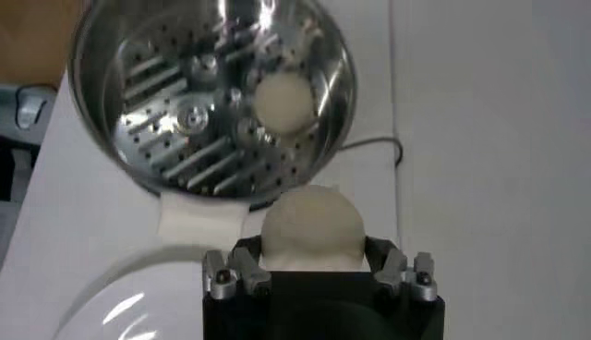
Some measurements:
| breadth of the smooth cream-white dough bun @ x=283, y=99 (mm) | 74 |
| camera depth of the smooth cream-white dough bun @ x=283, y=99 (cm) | 35.9 |
